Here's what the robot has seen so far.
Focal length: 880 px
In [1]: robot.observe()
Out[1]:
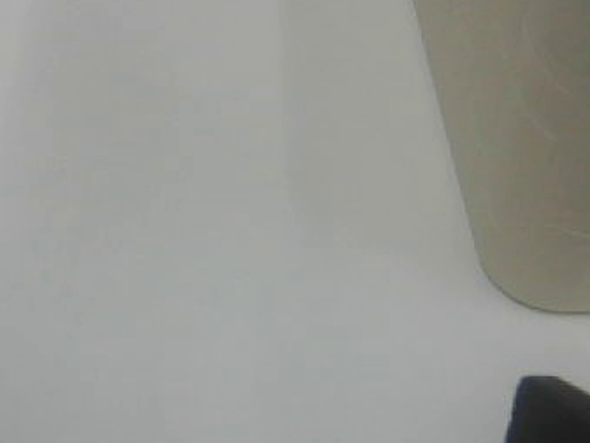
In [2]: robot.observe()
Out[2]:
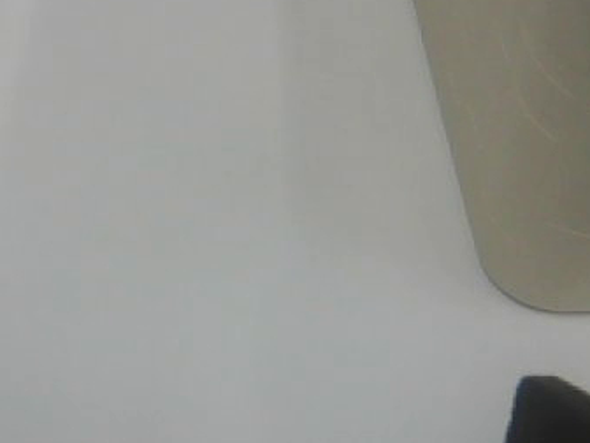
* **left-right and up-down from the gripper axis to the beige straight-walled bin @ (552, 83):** Right by 0.143 meters, then up by 0.002 meters.
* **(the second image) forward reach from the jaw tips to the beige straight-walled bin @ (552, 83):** 0.208 meters.
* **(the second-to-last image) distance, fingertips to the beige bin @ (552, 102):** 0.255 meters.
